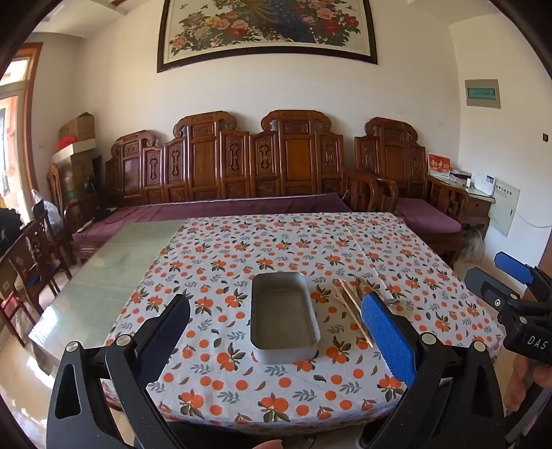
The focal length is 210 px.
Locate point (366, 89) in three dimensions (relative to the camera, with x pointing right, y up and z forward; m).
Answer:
(0.727, 1.167, 1.292)

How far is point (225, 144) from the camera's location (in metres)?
1.455

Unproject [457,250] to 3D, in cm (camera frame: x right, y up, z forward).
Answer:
(129.6, -11.3, 110.1)

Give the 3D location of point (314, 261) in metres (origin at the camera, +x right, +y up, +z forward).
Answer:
(0.115, -0.078, 0.623)

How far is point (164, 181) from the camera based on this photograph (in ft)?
4.972

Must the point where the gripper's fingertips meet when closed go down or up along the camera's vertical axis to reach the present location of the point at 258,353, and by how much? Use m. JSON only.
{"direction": "down", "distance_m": 0.166}

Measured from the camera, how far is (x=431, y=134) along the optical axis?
138.9cm

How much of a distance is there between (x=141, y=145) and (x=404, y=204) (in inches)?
84.47

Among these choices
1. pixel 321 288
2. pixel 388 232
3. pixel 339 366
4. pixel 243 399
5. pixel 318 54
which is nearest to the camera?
pixel 243 399

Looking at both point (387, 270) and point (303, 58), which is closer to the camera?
point (387, 270)

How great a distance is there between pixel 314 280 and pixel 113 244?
2.754 feet

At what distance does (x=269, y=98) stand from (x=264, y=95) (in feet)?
0.145

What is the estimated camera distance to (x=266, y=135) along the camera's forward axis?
1447 millimetres

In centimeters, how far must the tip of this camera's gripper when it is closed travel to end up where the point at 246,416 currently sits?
27.9

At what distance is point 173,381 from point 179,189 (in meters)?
1.509

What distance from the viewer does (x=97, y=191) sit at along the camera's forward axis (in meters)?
1.335

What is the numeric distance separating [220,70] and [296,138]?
32.89 inches

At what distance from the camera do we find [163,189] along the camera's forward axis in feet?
5.015

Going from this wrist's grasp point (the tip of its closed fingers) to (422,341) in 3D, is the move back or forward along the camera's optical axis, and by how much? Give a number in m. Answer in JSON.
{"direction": "back", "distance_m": 0.068}

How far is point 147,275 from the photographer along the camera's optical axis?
0.565m

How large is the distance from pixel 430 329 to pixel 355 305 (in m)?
0.201

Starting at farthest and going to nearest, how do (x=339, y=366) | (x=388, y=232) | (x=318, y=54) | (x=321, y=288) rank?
1. (x=318, y=54)
2. (x=388, y=232)
3. (x=321, y=288)
4. (x=339, y=366)

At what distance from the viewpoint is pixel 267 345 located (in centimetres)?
37.4

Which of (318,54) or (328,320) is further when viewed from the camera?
(318,54)

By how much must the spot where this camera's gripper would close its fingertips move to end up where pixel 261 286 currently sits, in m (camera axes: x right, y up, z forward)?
(-0.034, -0.090, 0.374)

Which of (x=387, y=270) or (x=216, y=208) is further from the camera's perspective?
(x=216, y=208)

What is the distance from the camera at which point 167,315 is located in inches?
3.41
